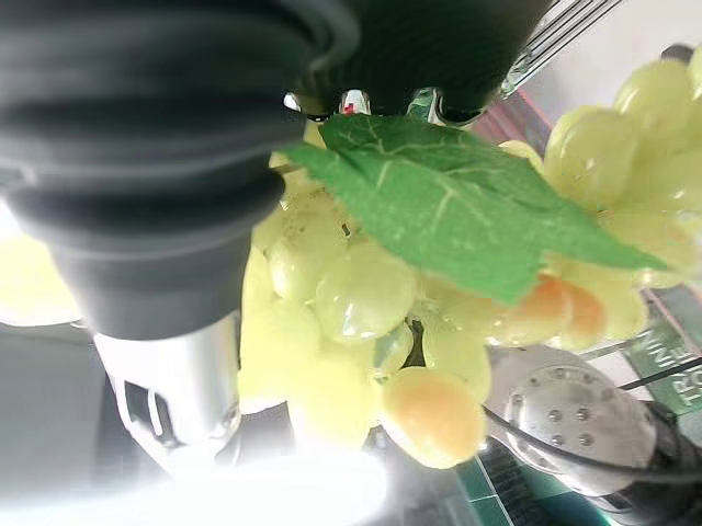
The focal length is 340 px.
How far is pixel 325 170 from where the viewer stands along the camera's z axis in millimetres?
84

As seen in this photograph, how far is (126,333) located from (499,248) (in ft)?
0.264

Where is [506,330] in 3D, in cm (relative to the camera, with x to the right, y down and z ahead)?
(5.5, 1.6, 11.0)

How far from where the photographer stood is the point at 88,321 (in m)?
0.065

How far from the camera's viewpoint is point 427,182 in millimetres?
82

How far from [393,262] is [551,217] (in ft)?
0.128

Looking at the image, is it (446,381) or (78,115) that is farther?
(446,381)

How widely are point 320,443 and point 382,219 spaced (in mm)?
71

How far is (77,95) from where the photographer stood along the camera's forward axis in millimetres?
43

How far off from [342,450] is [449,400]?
0.039 metres

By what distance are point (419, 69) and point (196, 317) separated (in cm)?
7.5

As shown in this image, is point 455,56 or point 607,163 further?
point 607,163

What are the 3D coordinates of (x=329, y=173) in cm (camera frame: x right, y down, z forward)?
(-0.1, -2.6, 8.4)

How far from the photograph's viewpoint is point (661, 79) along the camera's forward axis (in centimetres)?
11.4

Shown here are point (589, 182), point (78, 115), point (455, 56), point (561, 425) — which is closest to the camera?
point (78, 115)

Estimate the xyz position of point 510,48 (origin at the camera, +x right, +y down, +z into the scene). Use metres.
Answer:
(0.039, -0.052, 0.077)

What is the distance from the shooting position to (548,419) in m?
0.203

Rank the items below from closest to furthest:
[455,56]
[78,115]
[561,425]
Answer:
1. [78,115]
2. [455,56]
3. [561,425]

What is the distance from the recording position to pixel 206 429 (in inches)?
3.43

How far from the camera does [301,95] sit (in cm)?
9.4

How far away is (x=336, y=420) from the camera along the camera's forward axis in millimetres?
108

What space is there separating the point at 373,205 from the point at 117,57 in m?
0.056

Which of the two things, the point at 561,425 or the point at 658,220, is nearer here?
the point at 658,220
